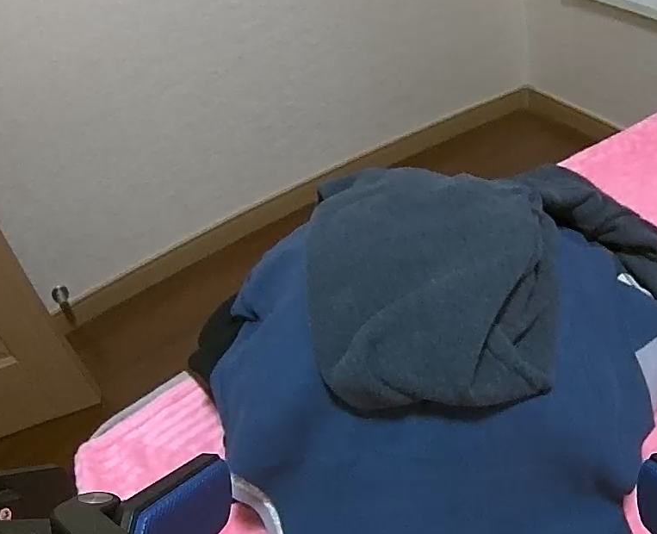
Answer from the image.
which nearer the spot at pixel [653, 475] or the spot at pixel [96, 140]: The spot at pixel [653, 475].
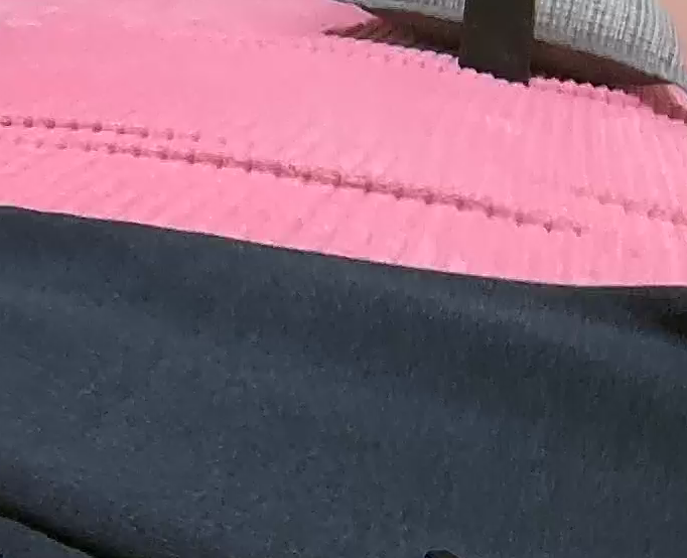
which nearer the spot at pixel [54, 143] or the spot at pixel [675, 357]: The spot at pixel [675, 357].
